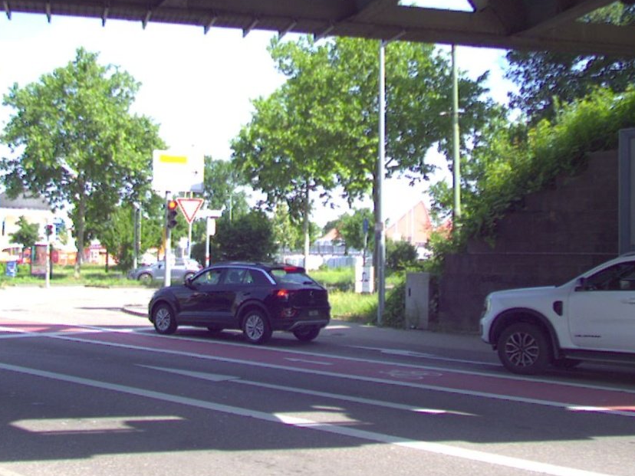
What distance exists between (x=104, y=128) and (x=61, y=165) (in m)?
3.34

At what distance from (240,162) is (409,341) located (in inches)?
1355

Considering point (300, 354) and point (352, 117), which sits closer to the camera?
point (300, 354)

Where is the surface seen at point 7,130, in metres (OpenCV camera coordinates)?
(-18.76, -6.31, 44.55)

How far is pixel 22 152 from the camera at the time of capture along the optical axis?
44.8 metres

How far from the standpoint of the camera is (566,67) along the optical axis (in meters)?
26.4

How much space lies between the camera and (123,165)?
42.9 meters

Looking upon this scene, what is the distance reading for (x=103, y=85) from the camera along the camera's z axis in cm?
4581

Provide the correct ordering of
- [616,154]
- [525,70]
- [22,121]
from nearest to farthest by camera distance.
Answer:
[616,154] < [525,70] < [22,121]

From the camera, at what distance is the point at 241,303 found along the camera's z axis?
579 inches

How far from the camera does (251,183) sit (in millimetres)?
51077

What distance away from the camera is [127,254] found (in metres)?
54.4

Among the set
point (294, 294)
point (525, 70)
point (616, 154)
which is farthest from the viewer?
point (525, 70)

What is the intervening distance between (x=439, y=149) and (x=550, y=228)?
17.3m

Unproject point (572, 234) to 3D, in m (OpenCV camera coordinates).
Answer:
(5.07, -0.08, 16.02)

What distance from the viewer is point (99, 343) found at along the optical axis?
13.6 m

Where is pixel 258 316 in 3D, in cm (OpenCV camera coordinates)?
(-116, 147, 1456)

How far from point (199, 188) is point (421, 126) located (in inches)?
465

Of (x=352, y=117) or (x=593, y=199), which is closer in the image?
(x=593, y=199)

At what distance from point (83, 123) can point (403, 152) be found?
2047cm

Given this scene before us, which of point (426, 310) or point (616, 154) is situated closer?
point (616, 154)

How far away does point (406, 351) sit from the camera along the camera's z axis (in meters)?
14.4

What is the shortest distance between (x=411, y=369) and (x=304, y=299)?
3.74m
